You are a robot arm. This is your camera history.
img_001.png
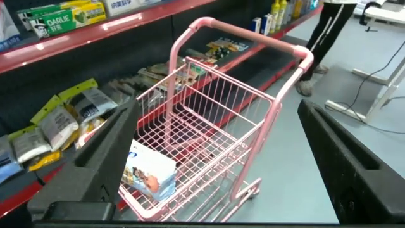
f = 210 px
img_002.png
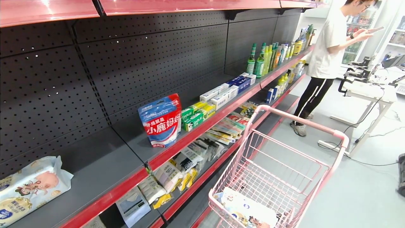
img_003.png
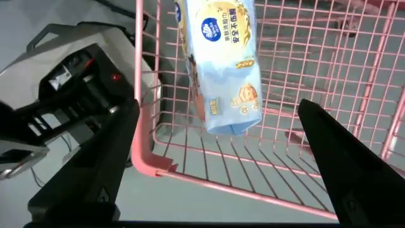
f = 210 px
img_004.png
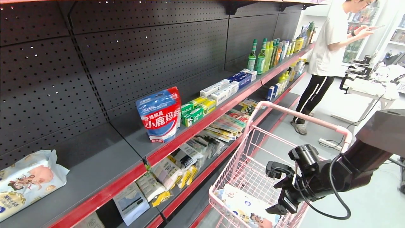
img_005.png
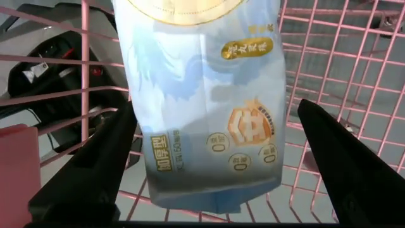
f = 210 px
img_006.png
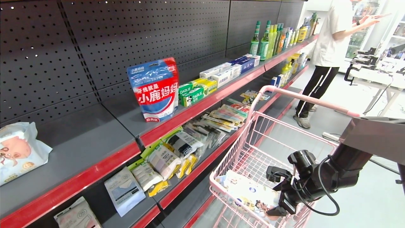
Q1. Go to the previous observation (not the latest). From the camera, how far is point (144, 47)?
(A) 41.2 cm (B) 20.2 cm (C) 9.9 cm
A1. C

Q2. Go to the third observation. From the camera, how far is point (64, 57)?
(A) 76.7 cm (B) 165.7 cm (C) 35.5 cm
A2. A

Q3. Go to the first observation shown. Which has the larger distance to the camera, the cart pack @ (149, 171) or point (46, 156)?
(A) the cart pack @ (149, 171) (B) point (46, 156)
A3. B

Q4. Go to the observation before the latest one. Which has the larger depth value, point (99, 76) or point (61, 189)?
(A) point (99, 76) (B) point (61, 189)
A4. A

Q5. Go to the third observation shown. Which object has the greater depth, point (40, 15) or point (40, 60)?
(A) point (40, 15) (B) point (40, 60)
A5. A

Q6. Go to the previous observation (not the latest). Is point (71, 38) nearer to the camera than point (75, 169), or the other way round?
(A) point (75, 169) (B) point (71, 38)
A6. A

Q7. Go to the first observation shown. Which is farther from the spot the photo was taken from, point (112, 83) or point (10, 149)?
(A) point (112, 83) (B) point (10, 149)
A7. A

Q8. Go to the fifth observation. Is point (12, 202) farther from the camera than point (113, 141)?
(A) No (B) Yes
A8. B

